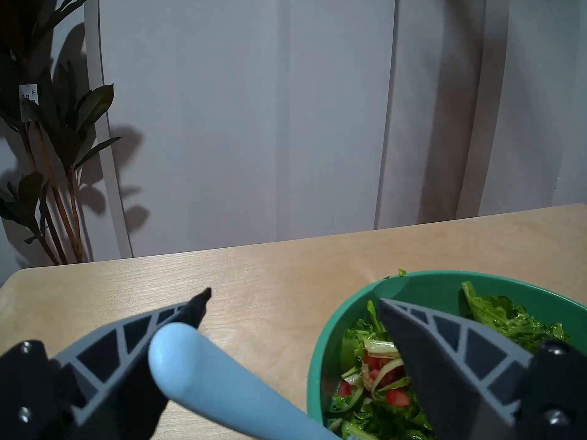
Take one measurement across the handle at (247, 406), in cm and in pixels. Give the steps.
Actual size ≈ 1.7 cm
Endpoints: (231, 429), (265, 383)
Apparent size = √((265 - 231)² + (429 - 383)²) = 57 px
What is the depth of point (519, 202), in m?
2.01
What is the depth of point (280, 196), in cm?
160.8
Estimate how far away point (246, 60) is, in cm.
134.7
